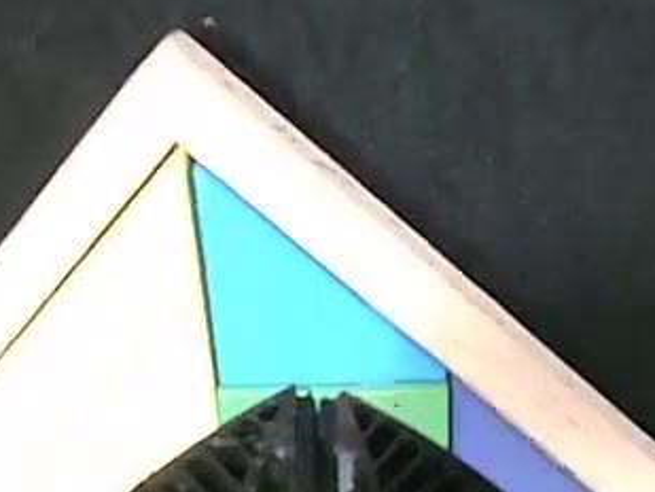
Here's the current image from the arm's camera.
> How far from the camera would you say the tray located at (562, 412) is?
Depth: 14.9 centimeters.
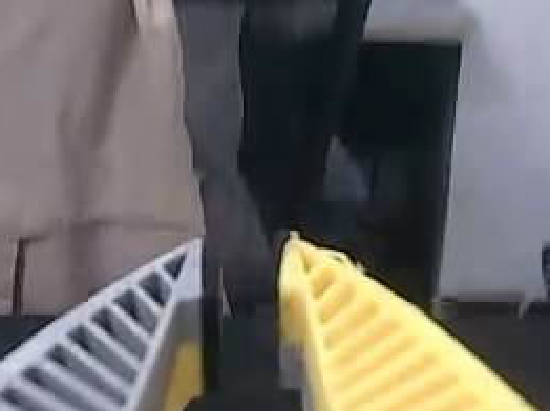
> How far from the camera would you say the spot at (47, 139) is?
Depth: 78.2 centimeters.
